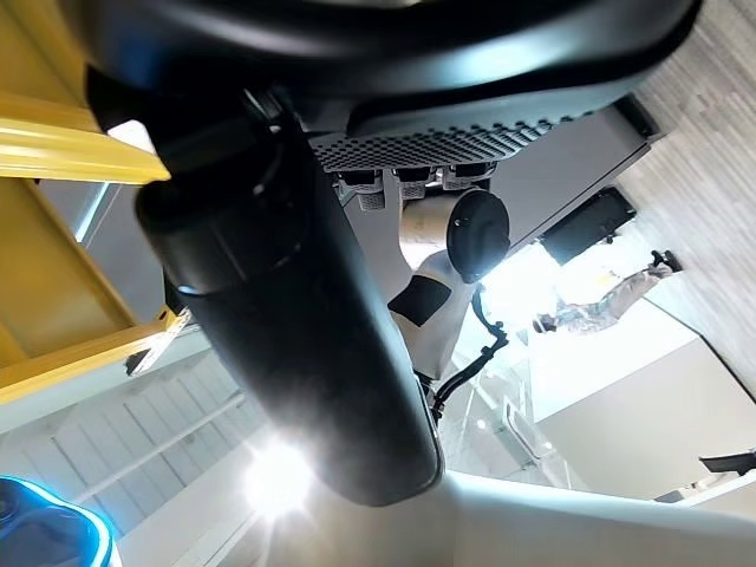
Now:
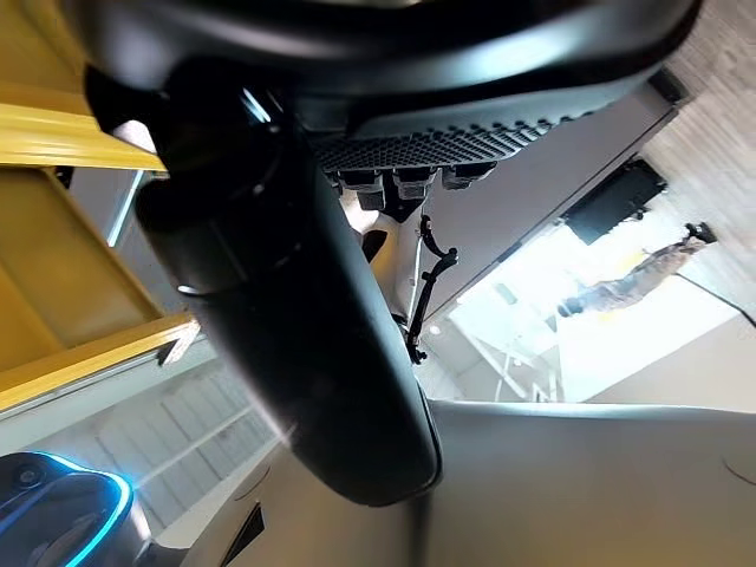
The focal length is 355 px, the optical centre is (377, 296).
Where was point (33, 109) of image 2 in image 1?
[16, 125]
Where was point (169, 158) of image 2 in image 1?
on the gripper
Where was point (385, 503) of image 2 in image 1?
on the gripper
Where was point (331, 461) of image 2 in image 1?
on the gripper
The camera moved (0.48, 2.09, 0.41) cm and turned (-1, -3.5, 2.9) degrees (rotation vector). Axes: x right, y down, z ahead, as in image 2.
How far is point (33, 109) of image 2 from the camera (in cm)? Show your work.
In image 1: (16, 125)
Lens distortion: small
With the camera's turn undone = (16, 125) rotated by (1, 3.5, -2.9) degrees = (47, 145)
Disparity in y = 145 - 109 = 36 px
Pixels from centre = 145 - 296 = -151 px
Depth = (focal length · move down - pixels from centre · move ahead) / disparity = (355 · 2.09 - (-151) · 0.41) / 36 = (741.95 - (-61.91)) / 36 = 803.86 / 36 = 22.3 cm
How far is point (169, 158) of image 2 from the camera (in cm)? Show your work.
In image 1: it moves with the camera, so can't triangulate
Estimated depth ≈ 4.7 cm
